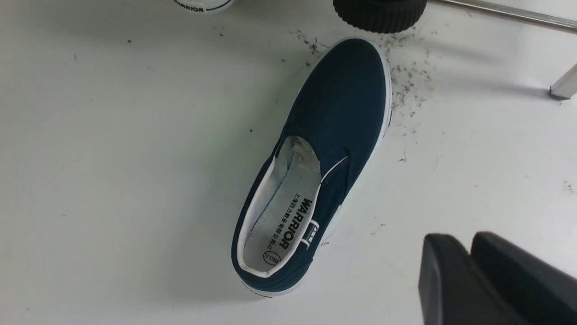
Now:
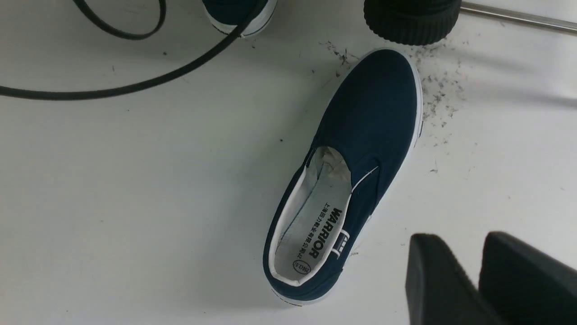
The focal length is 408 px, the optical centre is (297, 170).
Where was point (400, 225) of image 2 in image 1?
[370, 215]
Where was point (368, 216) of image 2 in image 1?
[337, 206]
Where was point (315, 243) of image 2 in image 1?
[285, 234]
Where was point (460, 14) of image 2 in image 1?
[428, 3]
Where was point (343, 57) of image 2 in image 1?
[313, 46]
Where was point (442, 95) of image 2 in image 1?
[411, 85]
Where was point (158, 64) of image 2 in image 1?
[122, 52]
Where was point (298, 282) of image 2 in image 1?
[267, 274]
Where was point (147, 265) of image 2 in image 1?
[113, 259]
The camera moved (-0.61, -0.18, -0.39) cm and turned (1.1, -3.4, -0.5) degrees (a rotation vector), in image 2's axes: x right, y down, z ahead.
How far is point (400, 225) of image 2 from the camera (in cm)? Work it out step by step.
In image 1: (370, 215)
Lens distortion: small
Without the rotation = (370, 215) rotated by (-1.1, 3.4, 0.5) degrees = (395, 224)
Parallax in x = 395 − 400 = -5 px, too small to triangulate
Estimated depth ≈ 40.6 cm
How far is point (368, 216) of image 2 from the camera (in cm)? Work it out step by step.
In image 1: (337, 206)
Lens distortion: small
Without the rotation = (337, 206) rotated by (-1.1, 3.4, 0.5) degrees = (361, 215)
Parallax in x = 361 − 368 = -7 px, too small to triangulate
Estimated depth ≈ 38.0 cm
